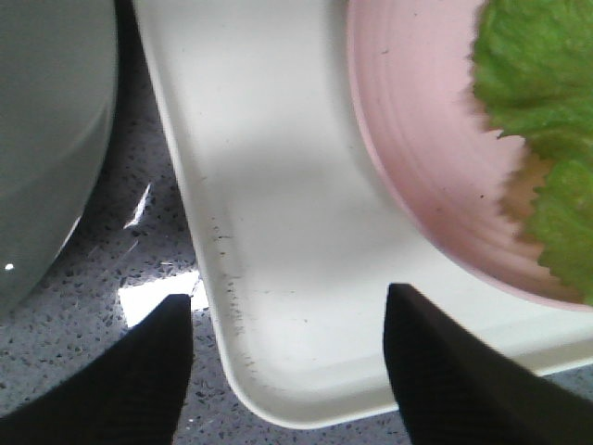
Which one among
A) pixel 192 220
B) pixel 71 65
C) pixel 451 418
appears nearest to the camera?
pixel 451 418

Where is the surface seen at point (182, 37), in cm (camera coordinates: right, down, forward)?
(-4.0, -6.4, 18.0)

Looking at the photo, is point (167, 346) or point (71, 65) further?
point (71, 65)

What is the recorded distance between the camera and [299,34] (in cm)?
18.5

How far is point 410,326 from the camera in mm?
100

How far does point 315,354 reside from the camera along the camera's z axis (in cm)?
19.1

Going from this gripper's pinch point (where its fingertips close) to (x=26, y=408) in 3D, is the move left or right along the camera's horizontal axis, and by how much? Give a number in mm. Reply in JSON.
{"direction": "left", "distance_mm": 38}

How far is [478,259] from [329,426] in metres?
0.098

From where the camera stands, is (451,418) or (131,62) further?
(131,62)

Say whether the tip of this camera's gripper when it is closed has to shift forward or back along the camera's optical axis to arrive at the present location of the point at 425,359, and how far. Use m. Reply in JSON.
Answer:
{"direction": "back", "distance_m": 0.028}

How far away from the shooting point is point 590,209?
0.165 m

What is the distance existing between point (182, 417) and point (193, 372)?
2.1 centimetres

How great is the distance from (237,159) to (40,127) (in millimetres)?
71

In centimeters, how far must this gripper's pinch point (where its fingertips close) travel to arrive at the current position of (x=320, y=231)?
7.2

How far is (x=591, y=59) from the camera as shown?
0.553 ft

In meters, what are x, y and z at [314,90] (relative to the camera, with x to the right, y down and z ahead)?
(0.012, -0.046, 0.187)

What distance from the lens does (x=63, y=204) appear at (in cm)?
16.3

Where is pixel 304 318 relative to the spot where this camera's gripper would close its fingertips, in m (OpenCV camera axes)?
(0.007, 0.018, 0.068)

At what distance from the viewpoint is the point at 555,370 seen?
193 millimetres

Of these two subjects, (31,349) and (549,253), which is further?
(31,349)

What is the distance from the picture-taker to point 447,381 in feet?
0.272

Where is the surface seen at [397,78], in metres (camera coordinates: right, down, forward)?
(0.046, -0.051, 0.188)

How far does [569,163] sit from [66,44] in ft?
0.600

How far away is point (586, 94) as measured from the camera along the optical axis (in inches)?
6.60

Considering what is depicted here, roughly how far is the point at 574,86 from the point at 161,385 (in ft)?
0.563

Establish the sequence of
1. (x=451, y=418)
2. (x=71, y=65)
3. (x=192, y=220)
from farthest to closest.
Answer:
(x=192, y=220) > (x=71, y=65) > (x=451, y=418)

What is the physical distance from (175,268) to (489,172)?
0.137 m
